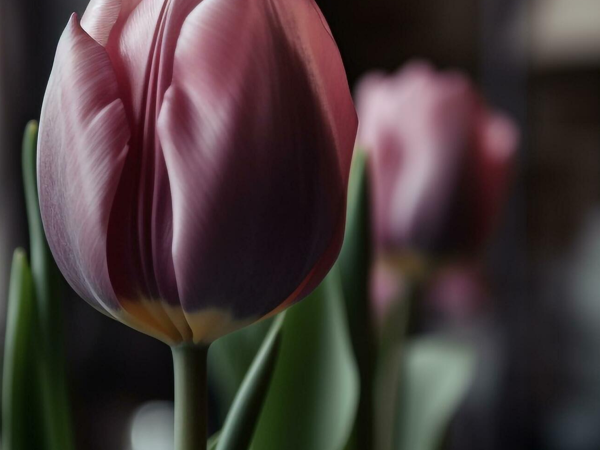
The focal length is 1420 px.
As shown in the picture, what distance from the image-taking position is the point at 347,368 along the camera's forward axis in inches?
13.2

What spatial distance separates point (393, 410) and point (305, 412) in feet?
0.49

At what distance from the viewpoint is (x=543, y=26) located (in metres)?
2.61

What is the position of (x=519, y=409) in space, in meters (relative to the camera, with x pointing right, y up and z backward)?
(0.26, -0.22, -1.75)

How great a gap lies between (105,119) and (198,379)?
6cm

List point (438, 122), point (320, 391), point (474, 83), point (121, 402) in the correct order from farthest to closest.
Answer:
point (474, 83) > point (121, 402) > point (438, 122) > point (320, 391)

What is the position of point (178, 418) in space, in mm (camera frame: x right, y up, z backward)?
(-23, -37, -273)

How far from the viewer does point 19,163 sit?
231 cm

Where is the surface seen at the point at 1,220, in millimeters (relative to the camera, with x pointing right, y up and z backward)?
(-466, 7, -2185)

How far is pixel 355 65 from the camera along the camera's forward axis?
10.9ft

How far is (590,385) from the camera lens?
1.82 meters

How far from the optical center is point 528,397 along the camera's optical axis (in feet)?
5.91

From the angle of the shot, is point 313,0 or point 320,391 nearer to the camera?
point 313,0

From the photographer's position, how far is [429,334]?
2367 mm

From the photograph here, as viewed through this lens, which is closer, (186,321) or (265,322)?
(186,321)

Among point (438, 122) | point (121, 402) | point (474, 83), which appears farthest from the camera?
point (474, 83)

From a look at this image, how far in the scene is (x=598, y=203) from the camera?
9.87 feet

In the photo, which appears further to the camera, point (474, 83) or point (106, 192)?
point (474, 83)

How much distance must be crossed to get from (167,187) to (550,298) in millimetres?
2528

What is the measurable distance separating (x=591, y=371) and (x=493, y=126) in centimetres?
136

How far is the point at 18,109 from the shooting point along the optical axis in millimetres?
2329

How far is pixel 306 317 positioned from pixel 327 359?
0.01 metres

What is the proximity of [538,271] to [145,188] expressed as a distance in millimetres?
2663
